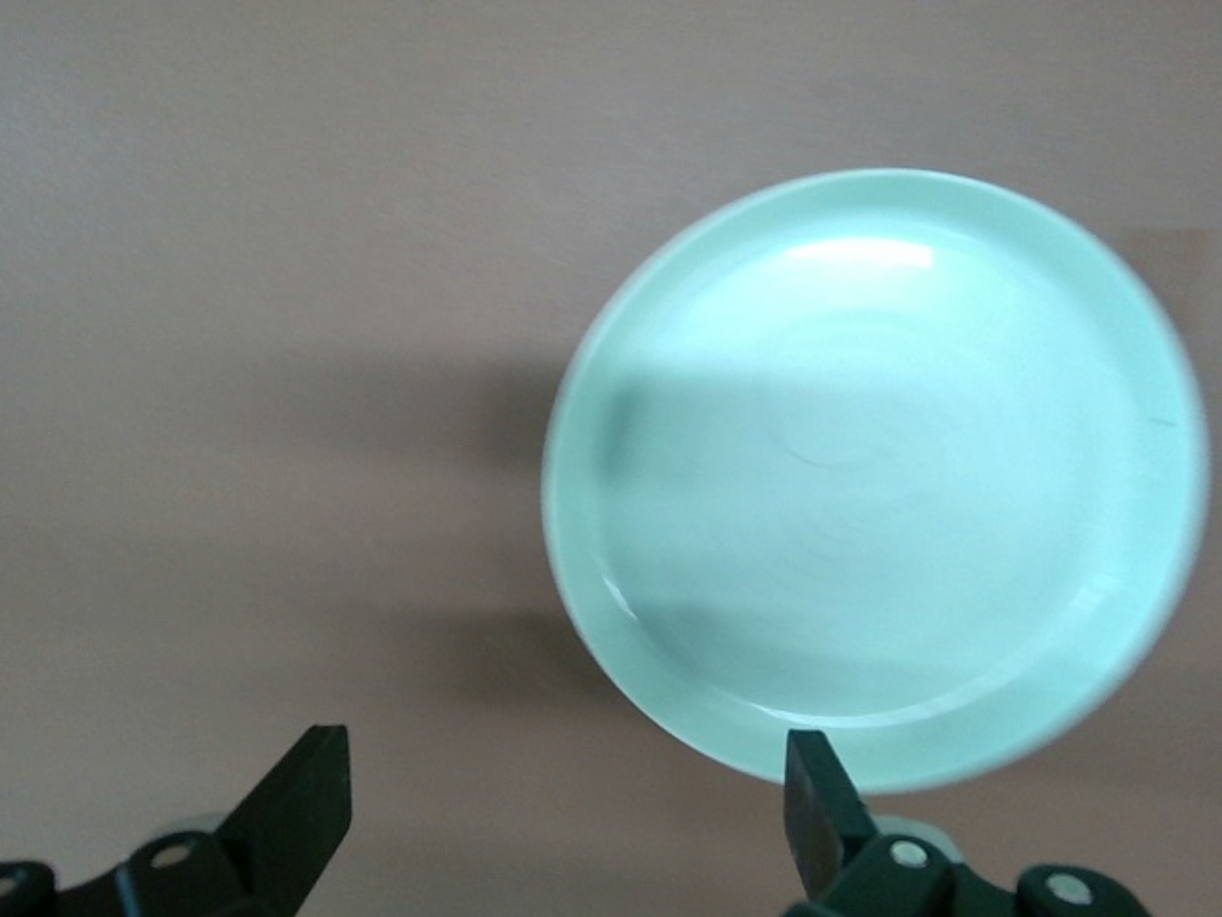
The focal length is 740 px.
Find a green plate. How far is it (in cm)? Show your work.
Location: (875, 476)
Endpoints: (875, 170), (875, 789)
Size in pixels = 789 - 170 = 619 px
Actual size: about 18.9 cm
Depth = focal length * actual size / size in pixels = 740 * 18.9 / 619 = 22.6 cm
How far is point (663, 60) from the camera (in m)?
0.209
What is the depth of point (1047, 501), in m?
0.224
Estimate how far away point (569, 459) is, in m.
0.225
